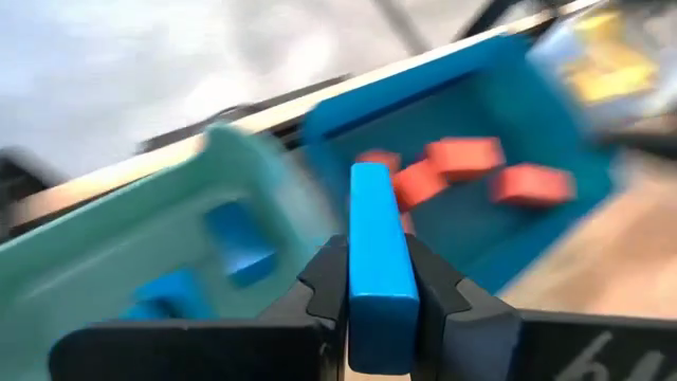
farther from camera (the blue bar block @ (380,227) vs point (37,58)) - point (37,58)
depth of point (337,87) - 13.0 in
point (486,221) distance from viewpoint - 13.2 in
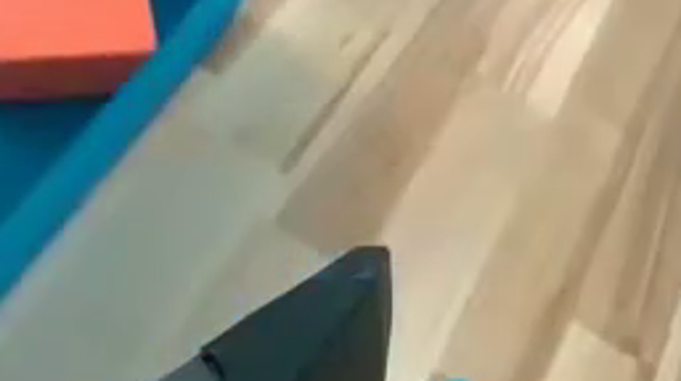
depth of point (451,80) - 15.6 in
point (250,302) distance from viewpoint - 13.1 in
